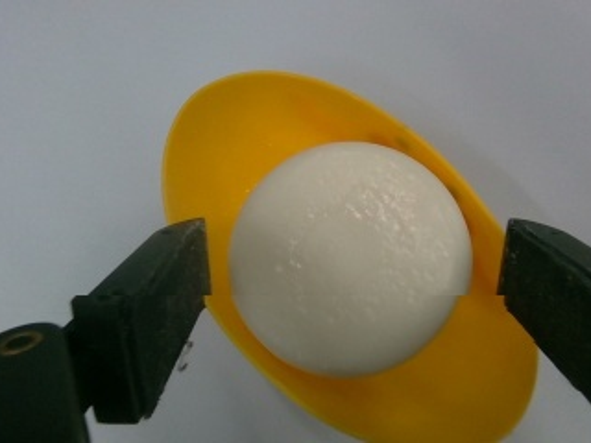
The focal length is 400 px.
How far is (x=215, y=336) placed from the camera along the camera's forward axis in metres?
0.166

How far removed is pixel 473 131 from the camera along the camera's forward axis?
0.525 ft

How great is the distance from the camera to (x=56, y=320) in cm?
18.2

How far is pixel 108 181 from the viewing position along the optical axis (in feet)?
0.624

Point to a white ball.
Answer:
[351,255]

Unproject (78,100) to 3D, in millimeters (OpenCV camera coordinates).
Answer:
(-106, -59, 202)

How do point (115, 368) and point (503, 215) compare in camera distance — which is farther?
point (503, 215)

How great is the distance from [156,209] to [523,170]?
15.6cm

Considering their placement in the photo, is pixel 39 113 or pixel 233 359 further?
pixel 39 113

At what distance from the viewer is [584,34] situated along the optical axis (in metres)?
0.158

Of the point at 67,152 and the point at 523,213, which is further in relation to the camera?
the point at 67,152

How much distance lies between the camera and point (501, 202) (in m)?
0.152

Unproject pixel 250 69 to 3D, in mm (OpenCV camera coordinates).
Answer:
(-21, -71, 187)

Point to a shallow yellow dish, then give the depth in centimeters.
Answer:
[209,137], 12.7 centimeters

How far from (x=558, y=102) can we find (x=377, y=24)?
3.29 inches

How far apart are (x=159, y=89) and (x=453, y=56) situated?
135 millimetres

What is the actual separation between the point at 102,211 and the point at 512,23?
199 mm

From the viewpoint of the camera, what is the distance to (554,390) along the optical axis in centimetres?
13.6

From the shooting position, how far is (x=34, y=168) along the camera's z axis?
0.656 feet
